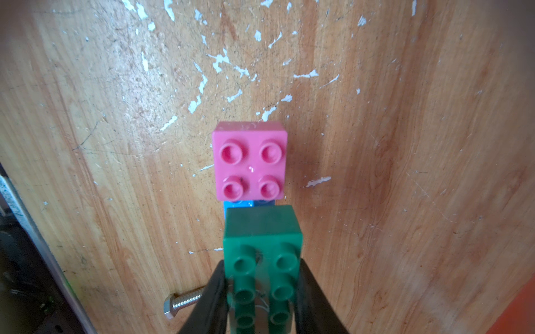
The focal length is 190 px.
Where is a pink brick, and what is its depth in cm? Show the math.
Pixel: (249, 160)
Endpoints: (214, 161), (286, 161)
Size in the image = 286 - 214 = 72 px
Physical size ~ 3.2 cm
Distance = focal length * physical size / size in the image = 190 * 3.2 / 72 = 8.4 cm
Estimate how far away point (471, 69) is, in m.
0.176
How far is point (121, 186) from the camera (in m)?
0.185
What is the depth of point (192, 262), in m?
0.233
